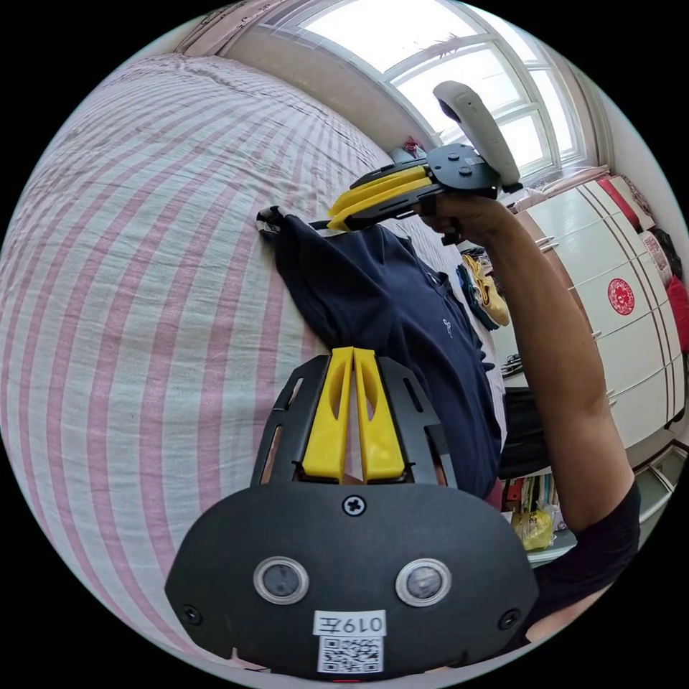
**farther from camera: point [219, 329] than point [298, 432]? Return a boolean.**
True

**Is it point [291, 324] or point [228, 410] that's farther from the camera?**
Point [291, 324]

**Estimate how far from the lens point [180, 256] is.**
Around 0.093 m

**the depth at point [227, 291]?**
Around 0.113 m

**What's the distance from my viewpoint to point [245, 387]?**
Around 0.109 m

